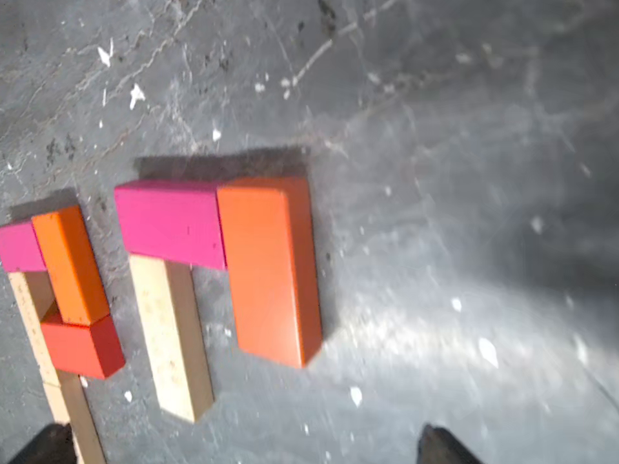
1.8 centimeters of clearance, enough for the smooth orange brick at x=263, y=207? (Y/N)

N

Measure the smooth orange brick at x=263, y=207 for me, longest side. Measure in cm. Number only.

6.3

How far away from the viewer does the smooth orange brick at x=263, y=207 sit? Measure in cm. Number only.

14.4

